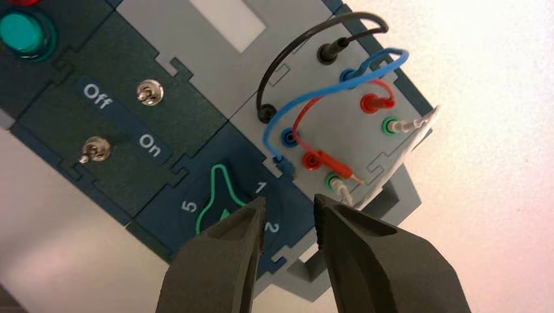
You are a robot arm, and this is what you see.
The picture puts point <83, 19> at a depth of 17.4 centimetres.
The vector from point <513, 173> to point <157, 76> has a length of 36.8 centimetres.
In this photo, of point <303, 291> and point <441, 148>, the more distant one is point <441, 148>.
